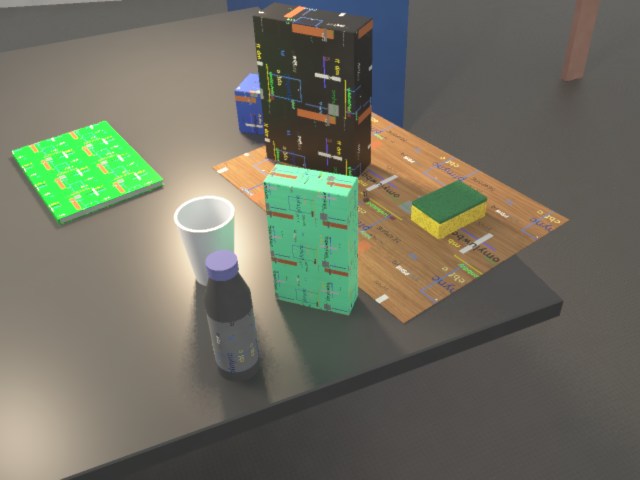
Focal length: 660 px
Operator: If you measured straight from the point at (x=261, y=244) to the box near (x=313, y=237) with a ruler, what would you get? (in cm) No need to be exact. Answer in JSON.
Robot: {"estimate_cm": 18}
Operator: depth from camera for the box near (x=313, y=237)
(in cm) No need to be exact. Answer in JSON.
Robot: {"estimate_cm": 71}
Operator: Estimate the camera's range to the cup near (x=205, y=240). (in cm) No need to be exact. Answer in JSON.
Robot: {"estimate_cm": 76}
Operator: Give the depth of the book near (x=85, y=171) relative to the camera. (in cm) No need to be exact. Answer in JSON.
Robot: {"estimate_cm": 101}
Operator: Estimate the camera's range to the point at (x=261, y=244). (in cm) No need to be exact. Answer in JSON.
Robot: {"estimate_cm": 87}
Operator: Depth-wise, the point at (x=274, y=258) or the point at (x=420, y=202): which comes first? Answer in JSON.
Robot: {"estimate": "point at (x=274, y=258)"}
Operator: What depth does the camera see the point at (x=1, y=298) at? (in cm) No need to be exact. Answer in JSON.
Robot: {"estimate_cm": 81}
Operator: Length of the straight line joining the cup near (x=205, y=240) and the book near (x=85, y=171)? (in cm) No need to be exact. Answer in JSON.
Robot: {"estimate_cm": 36}
